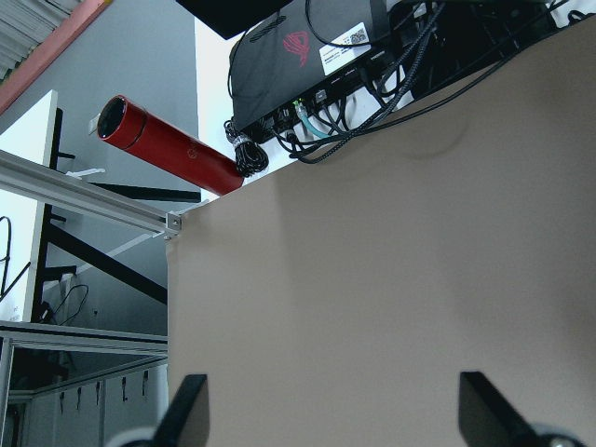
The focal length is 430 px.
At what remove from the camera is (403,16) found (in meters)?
0.485

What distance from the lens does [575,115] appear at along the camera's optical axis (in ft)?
1.197

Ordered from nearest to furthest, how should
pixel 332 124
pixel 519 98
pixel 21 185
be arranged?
pixel 519 98
pixel 21 185
pixel 332 124

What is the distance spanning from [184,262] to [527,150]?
1.362ft

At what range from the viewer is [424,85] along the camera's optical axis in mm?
483

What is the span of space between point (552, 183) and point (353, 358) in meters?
0.234

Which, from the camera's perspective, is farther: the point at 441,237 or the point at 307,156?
the point at 307,156

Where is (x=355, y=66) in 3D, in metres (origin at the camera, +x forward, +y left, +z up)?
(0.509, -0.067, 0.187)

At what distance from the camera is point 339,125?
22.13 inches

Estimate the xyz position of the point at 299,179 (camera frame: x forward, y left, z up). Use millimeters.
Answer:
(498, -1, 54)

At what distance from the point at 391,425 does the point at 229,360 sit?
200 mm

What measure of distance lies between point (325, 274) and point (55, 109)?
1213 millimetres

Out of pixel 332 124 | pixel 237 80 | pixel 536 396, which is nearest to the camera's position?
pixel 536 396

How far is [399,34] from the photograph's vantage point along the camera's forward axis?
49.0cm

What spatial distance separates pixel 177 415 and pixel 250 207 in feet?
1.382

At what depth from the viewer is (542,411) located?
1.045ft

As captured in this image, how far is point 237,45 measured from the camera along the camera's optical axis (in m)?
0.641

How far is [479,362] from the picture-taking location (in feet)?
1.159

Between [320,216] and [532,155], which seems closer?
[532,155]

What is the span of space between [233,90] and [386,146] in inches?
10.96

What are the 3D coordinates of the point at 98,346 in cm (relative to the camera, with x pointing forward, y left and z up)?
(98.7, 45.6, -27.6)

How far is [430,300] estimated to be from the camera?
0.389 metres

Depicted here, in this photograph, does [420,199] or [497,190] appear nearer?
[497,190]
